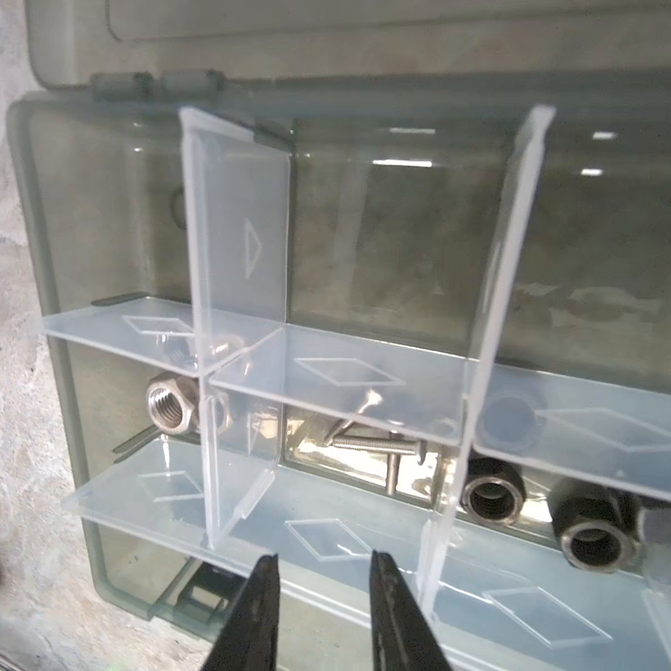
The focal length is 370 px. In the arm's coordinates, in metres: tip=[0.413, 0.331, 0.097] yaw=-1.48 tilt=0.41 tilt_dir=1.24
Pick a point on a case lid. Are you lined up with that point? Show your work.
Case lid: at (266, 38)
Going straight down, the gripper lands at: (384, 436)
Gap right in the image ≈ -0.045 m
Gap up in the image ≈ 0.136 m
Image right, in the arm's axes = (cos(yaw), sin(yaw)) = (cos(-1.48), sin(-1.48)) = (0.091, -0.996)
Image up, in the arm's axes = (-sin(yaw), cos(yaw)) = (0.996, 0.091)
Move = gap right × image right + gap up × image up = -0.045 × (0.091, -0.996) + 0.136 × (0.996, 0.091) = (0.131, 0.057) m
New position = tip + move = (0.413, 0.331) + (0.131, 0.057) = (0.544, 0.388) m
Length of the move = √(0.131² + 0.057²) = 0.143 m
Lined up (within 0.02 m)? 0.143 ≥ 0.02, so no
